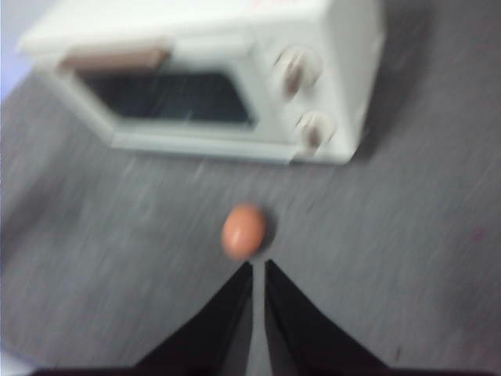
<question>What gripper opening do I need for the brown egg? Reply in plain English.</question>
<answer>0.042 m, roughly.</answer>
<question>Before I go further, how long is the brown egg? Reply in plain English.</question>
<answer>0.062 m or so.</answer>
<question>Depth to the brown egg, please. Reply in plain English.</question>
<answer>The brown egg sits about 0.364 m away.</answer>
